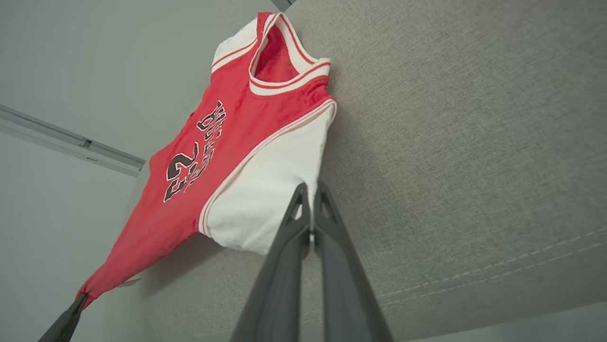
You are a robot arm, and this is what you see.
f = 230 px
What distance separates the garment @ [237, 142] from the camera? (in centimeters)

26.2 cm

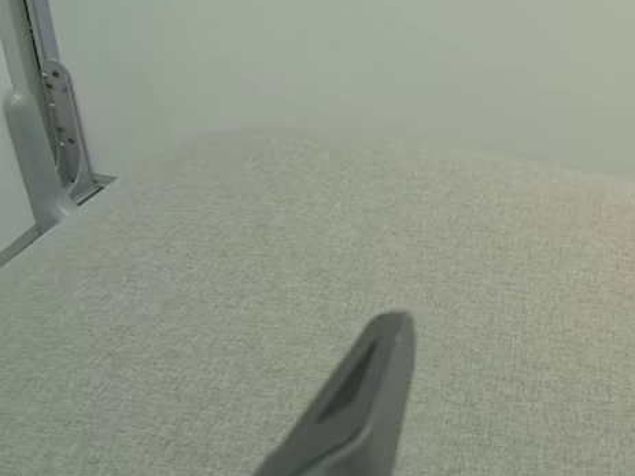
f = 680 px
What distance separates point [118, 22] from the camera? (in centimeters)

98.2 cm

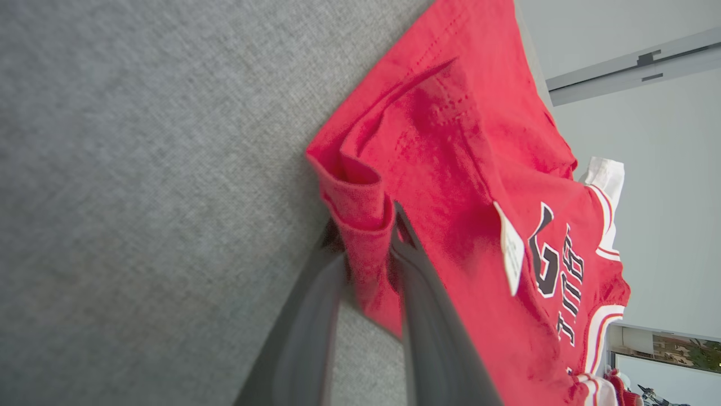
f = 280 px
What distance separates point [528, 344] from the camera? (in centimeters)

17.0 cm

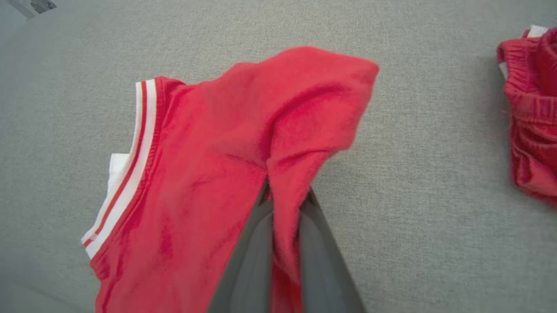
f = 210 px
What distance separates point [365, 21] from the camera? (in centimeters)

22.5 cm

